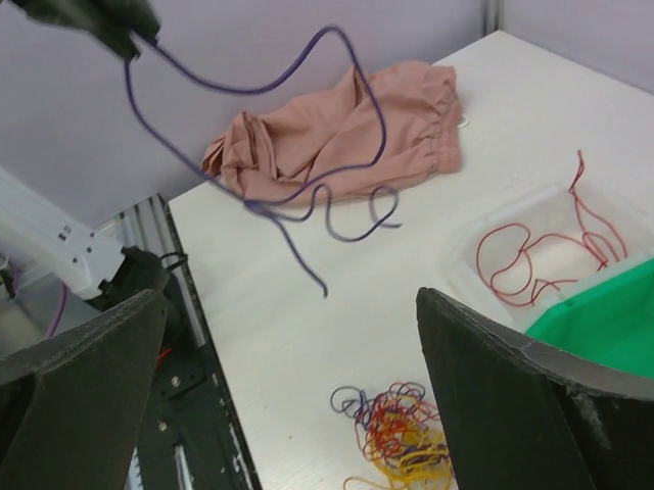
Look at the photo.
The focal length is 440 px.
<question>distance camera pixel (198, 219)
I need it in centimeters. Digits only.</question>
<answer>72.4</answer>
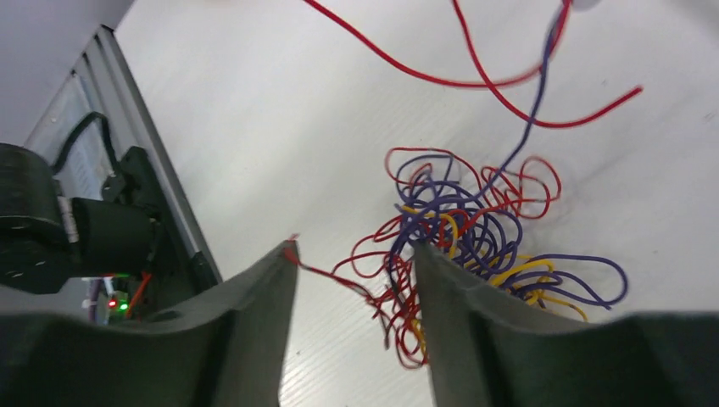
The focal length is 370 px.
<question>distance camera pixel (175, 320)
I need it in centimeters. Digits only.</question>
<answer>7.0</answer>
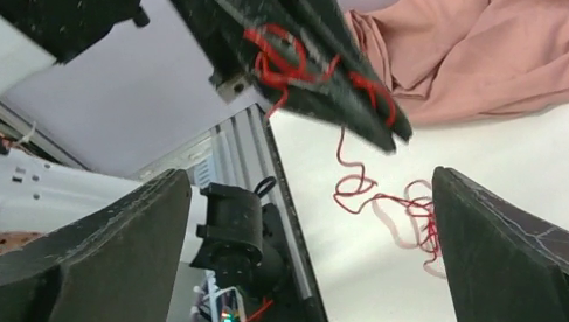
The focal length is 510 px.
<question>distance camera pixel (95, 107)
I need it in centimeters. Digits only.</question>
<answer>78.0</answer>
